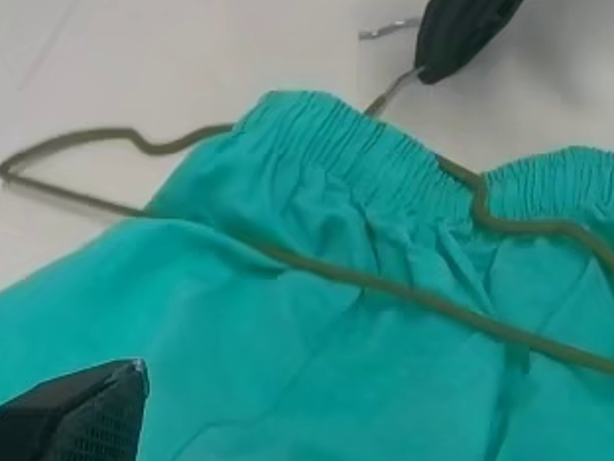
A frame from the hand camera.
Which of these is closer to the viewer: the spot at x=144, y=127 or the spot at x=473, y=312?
the spot at x=473, y=312
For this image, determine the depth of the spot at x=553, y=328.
217 mm
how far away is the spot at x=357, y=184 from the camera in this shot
268 mm
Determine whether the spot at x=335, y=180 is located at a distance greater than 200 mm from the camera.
yes
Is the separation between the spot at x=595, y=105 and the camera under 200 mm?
no
